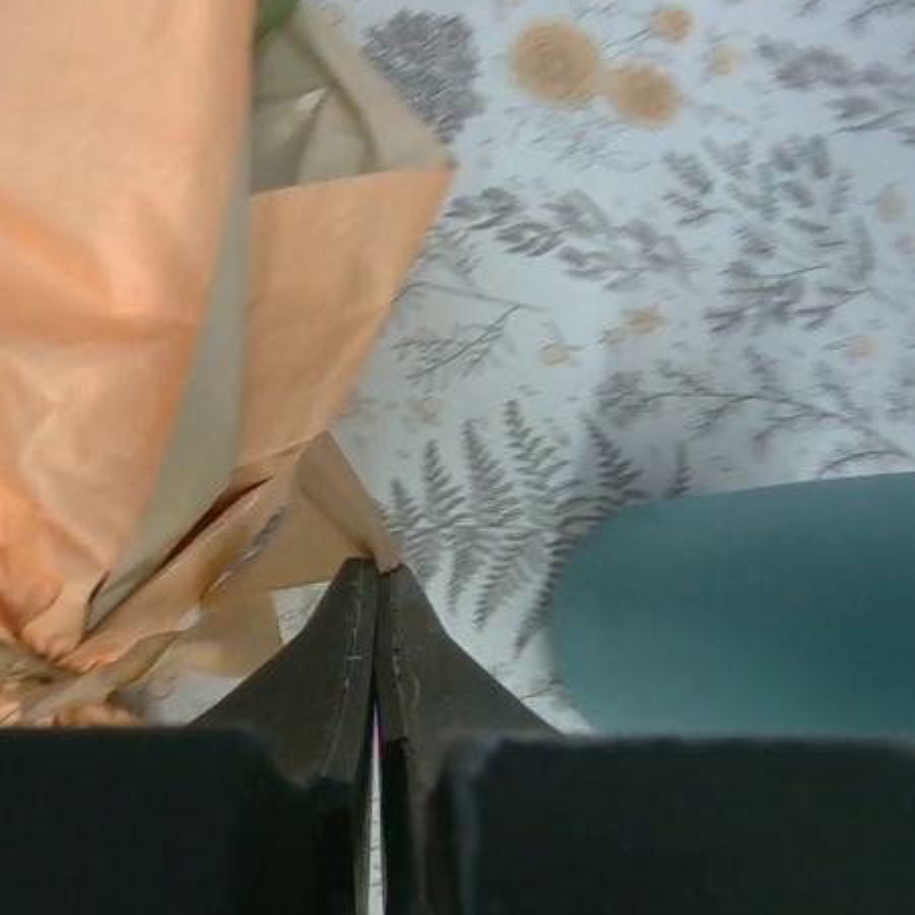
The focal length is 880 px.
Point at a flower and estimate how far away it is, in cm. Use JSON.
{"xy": [556, 57], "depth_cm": 37.5}
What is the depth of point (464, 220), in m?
0.36
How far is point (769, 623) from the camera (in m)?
0.20
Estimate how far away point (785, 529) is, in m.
0.20
